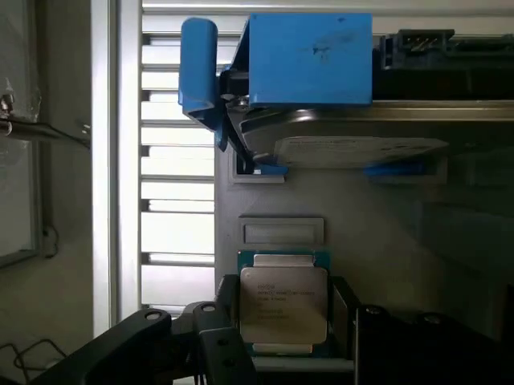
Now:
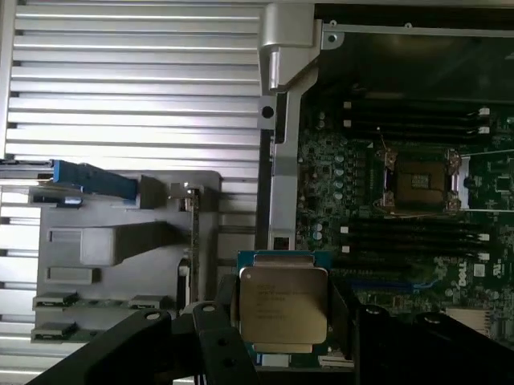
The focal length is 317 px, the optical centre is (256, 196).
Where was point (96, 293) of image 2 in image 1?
hidden
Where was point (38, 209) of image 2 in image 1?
[206, 186]
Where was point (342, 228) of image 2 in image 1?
out of view
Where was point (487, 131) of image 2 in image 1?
out of view
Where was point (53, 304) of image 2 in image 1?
hidden
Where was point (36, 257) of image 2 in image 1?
[205, 265]
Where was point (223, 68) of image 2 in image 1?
out of view
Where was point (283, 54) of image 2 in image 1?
out of view
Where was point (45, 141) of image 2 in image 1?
hidden
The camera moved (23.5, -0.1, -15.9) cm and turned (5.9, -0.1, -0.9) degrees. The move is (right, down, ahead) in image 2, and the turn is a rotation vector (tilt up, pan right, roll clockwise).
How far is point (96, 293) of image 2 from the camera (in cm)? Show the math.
In image 1: hidden, so can't triangulate
Depth by eye ≈ 37.4 cm
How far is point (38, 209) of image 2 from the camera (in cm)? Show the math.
In image 1: (206, 186)
Lens distortion: small
Corrected for the turn = (206, 186) rotated by (-5.9, 0.1, 0.9) degrees = (206, 218)
Disparity in x = 206 - 38 = 168 px
Pixels from centre = 206 - 256 = -50 px
Depth = (focal length × move right - pixels from centre × move ahead) / disparity = (317 × 23.5 - (-50) × (-15.9)) / 168 = (7449.5 - 795) / 168 = 6654.5 / 168 = 39.6 cm
